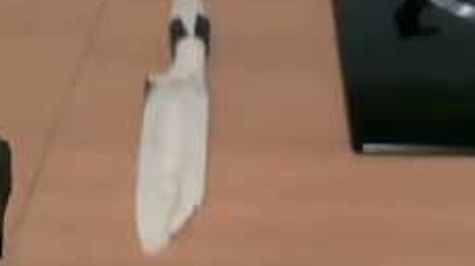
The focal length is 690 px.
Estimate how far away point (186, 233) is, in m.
0.365
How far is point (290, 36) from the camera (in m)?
0.494
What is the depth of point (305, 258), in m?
0.354
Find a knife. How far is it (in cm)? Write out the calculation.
Position in the image: (176, 136)
Edges: (142, 118), (207, 123)
Size in pixels = √((207 - 142)² + (123 - 118)²) = 65 px
True size ≈ 4.0 cm
Depth = focal length · true size / size in pixels = 690 · 4.0 / 65 = 42.5 cm
